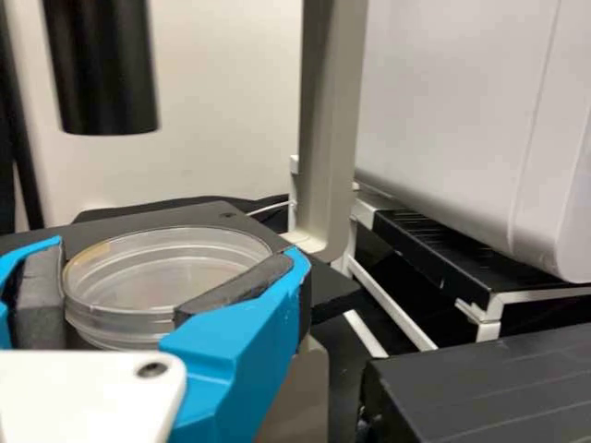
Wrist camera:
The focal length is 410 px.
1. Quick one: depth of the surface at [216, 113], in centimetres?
around 91.6cm
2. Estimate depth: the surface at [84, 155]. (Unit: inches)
around 33.8in
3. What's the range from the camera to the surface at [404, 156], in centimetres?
around 36.2cm
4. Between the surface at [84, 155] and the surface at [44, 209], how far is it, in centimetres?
around 13.9cm
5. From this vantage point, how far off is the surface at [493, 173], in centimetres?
around 27.2cm
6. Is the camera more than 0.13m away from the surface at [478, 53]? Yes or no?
yes
